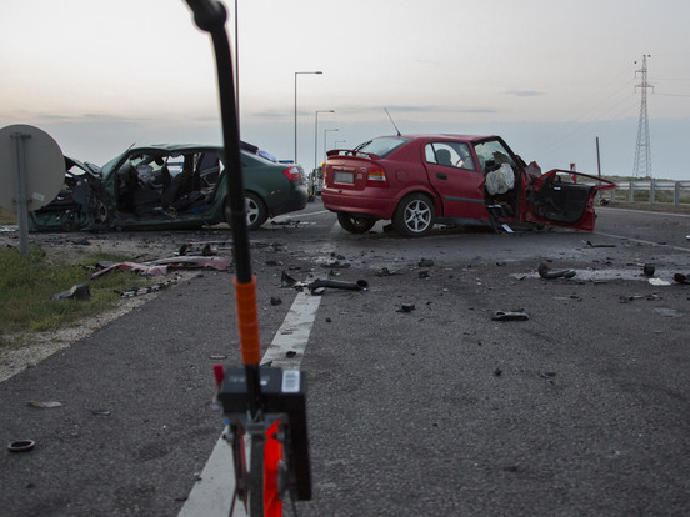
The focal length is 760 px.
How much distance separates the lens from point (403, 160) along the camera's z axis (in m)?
12.6

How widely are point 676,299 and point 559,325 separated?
72.5 inches

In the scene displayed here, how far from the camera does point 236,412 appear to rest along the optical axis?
1767 mm

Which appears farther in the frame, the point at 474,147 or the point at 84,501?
the point at 474,147

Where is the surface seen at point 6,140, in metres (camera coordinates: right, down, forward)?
(-3.84, -1.34, 8.95)

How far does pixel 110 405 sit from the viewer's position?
376 centimetres

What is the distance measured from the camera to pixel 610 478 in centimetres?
271

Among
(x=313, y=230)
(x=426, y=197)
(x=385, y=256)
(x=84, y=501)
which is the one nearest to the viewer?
(x=84, y=501)

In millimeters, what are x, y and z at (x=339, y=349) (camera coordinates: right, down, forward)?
(-34, 571, 4820)

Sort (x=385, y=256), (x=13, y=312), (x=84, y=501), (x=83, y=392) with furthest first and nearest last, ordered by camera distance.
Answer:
(x=385, y=256)
(x=13, y=312)
(x=83, y=392)
(x=84, y=501)

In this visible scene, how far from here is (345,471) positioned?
2825 mm

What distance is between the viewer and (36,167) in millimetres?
9181

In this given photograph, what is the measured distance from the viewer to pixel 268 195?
14.4 meters

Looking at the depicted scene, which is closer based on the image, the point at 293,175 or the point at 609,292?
the point at 609,292

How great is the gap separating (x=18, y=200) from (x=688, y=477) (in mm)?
8301

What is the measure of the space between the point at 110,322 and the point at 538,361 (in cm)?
329

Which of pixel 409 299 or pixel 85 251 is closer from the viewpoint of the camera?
pixel 409 299

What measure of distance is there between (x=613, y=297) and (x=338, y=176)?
694cm

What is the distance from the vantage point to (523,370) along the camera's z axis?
4.24 m

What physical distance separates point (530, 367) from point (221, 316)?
273 cm

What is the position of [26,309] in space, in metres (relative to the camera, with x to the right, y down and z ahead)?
(-2.63, 0.42, 6.50)

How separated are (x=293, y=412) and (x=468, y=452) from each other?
1.41 m

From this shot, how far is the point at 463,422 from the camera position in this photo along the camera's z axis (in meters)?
3.36
